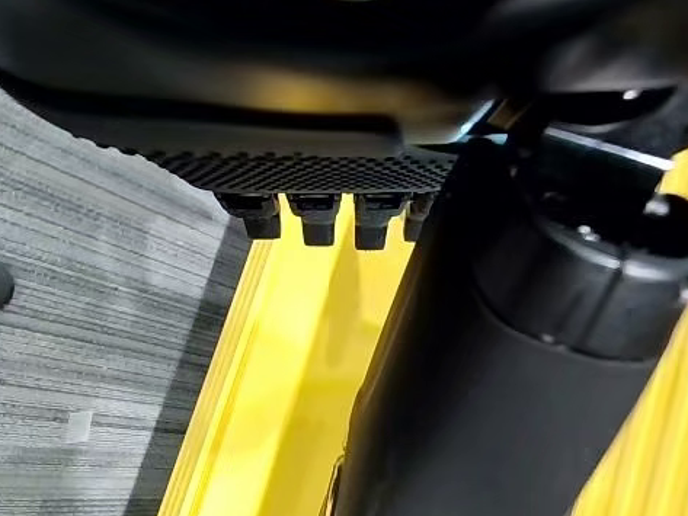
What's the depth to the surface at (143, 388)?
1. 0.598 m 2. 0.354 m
1.
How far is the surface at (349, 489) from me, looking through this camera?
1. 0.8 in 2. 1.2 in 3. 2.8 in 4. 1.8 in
3.
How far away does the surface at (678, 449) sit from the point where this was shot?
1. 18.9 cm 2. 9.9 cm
1.
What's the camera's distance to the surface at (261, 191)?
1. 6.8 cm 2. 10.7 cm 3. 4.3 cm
2.
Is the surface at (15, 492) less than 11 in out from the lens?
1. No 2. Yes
1.
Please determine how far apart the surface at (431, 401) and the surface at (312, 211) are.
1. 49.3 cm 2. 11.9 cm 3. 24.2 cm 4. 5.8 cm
2.
